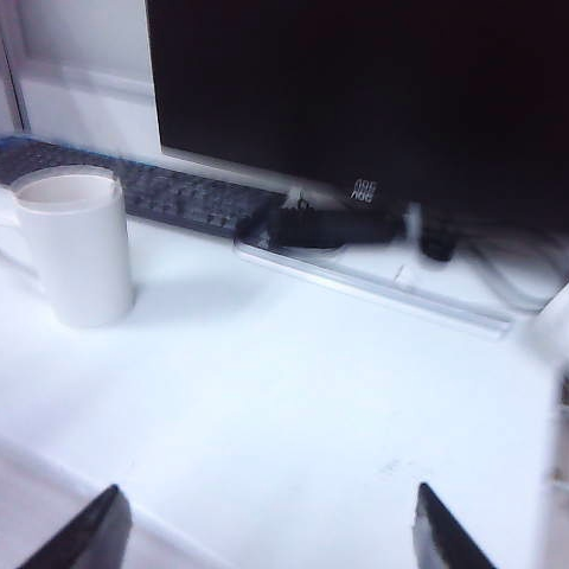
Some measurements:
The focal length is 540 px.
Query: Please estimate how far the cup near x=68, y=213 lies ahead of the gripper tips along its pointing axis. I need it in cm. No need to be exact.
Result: 33
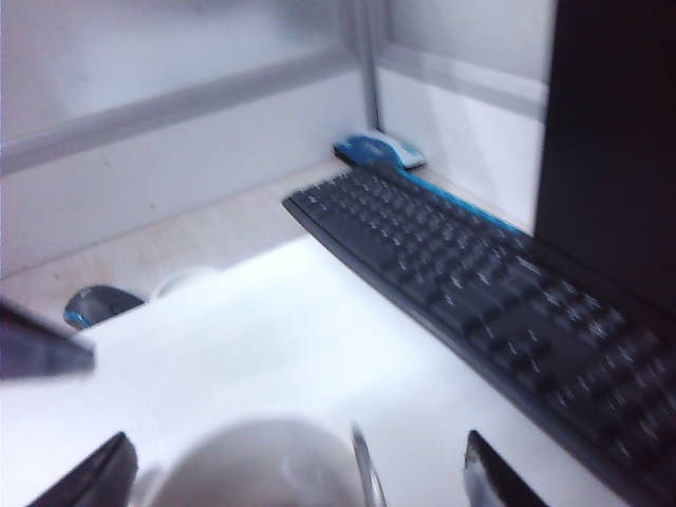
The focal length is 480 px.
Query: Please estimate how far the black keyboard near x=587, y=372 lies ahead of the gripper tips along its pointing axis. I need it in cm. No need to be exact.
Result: 16
